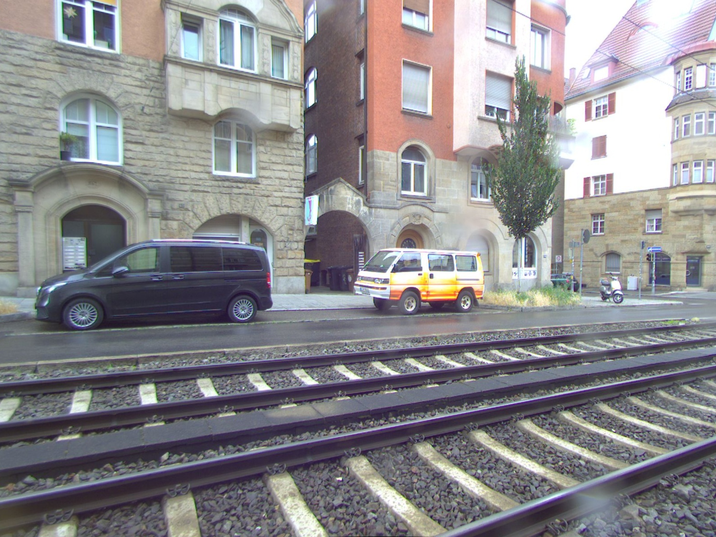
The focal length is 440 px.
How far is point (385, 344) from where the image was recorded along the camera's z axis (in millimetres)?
8091

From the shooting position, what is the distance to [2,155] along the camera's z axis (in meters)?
12.5

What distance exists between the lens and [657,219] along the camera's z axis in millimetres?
32699

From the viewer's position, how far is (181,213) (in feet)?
47.8

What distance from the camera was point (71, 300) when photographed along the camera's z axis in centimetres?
929

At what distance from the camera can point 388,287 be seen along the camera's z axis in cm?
1282

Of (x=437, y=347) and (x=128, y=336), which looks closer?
(x=437, y=347)

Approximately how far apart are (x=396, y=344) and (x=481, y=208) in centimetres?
1413

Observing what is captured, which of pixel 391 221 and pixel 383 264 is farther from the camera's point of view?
pixel 391 221

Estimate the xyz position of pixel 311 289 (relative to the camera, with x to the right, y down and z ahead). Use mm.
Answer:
(-1843, 821, 17658)

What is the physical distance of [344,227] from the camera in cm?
2012

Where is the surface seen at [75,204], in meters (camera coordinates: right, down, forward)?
(-8.42, -1.84, 13.73)

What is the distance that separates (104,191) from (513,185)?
44.0 feet

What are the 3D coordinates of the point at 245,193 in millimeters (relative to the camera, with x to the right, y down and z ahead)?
(-3837, -2485, 15466)

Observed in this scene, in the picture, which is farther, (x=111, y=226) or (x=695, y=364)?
(x=111, y=226)

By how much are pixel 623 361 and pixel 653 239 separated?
32772mm

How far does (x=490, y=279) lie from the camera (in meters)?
21.3

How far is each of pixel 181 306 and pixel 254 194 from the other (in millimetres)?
6362

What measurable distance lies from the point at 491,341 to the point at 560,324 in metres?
3.21

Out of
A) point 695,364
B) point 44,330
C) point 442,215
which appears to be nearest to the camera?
point 695,364

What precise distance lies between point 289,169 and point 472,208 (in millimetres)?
8947

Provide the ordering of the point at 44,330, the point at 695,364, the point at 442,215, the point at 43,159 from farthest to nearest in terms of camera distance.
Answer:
the point at 442,215, the point at 43,159, the point at 44,330, the point at 695,364

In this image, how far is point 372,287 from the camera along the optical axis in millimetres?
12822
